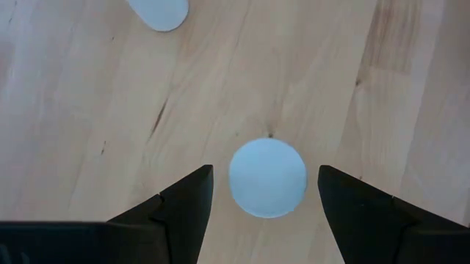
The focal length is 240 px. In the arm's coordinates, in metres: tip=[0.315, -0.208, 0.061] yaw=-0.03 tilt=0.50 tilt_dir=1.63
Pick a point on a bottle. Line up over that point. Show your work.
Bottle: pixel (267, 178)
Spot straight below the gripper: (259, 176)
Offset right in the picture ≈ 0.003 m
Offset up in the picture ≈ -0.001 m
Picture right, in the arm's axes = (cos(yaw), sin(yaw)) = (cos(-0.03), sin(-0.03)) = (1.000, -0.030)
Picture up, in the arm's axes = (-sin(yaw), cos(yaw)) = (0.030, 1.000)
Move = offset right × picture right + offset up × picture up = 0.003 × (1.000, -0.030) + (-0.001) × (0.030, 1.000) = (0.003, -0.001) m
New position = tip + move = (0.315, -0.208) + (0.003, -0.001) = (0.318, -0.209) m
Distance to move = √(0.003² + (-0.001)²) = 0.003 m
Lined up before the move (within 0.02 m)? 0.003 < 0.02, so yes
